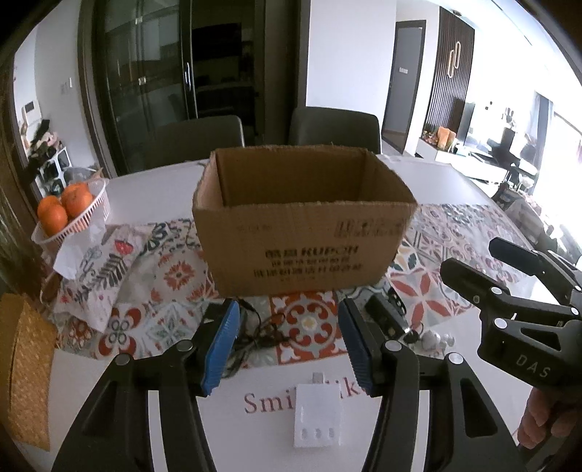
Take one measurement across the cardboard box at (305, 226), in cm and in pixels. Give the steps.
Physical span ≈ 20.1 cm
Edges: (301, 146), (309, 290)
Apparent span = √((309 - 301)² + (290 - 146)²) = 144 px
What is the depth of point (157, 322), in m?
0.260
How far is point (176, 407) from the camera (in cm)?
4.6
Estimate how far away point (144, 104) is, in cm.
107.7
